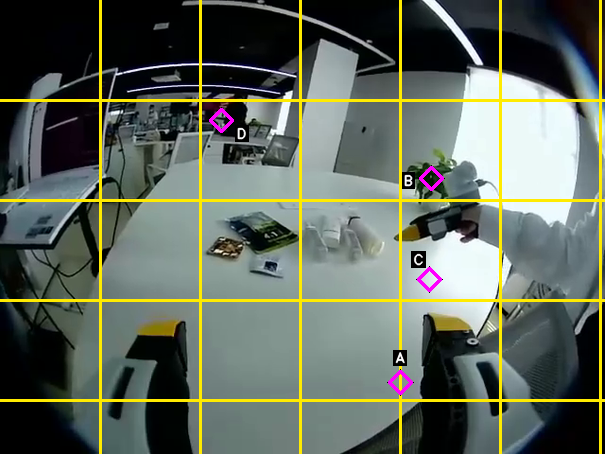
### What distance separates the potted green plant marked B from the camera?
Roughly 91.8 centimetres

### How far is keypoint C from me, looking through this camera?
Roughly 39.9 centimetres

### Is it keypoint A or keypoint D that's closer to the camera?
Keypoint A

